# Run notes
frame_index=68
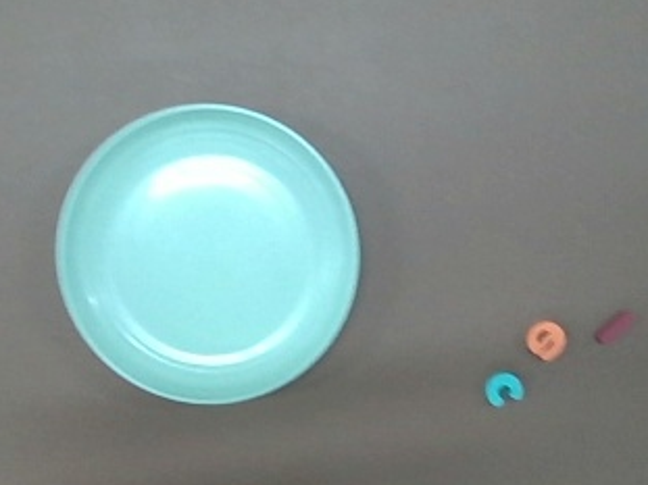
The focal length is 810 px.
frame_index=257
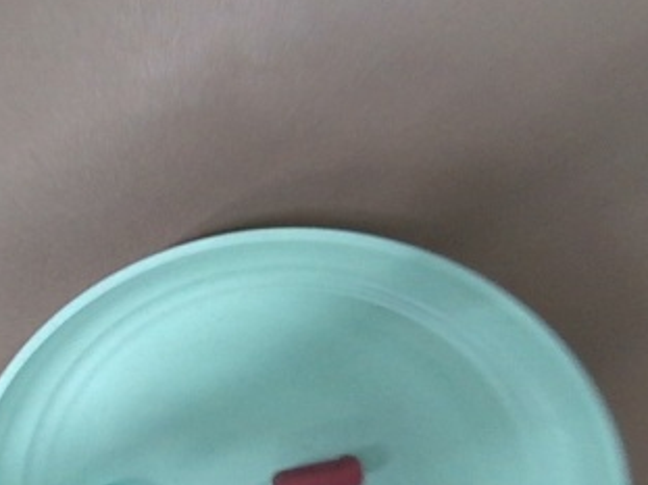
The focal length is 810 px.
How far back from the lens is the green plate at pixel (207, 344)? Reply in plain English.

The distance from the camera to the green plate at pixel (207, 344) comes out to 23.3 cm.

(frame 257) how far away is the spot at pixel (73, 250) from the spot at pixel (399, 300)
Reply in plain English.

A string stretched from the spot at pixel (399, 300) to the spot at pixel (73, 250) would measure 9.5 cm.

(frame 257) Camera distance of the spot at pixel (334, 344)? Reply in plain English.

Looking through the camera, the spot at pixel (334, 344) is about 23.7 cm away.

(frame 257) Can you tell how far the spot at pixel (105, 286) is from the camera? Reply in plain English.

The spot at pixel (105, 286) appears at a camera distance of 20.8 cm.

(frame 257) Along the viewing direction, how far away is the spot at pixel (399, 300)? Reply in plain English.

Seen from the camera, the spot at pixel (399, 300) lies at a depth of 23.0 cm.

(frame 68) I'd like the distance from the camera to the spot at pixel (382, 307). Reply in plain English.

The camera is separated from the spot at pixel (382, 307) by 56.2 cm.

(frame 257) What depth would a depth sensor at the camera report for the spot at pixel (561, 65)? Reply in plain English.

The distance from the camera to the spot at pixel (561, 65) is 23.6 cm.

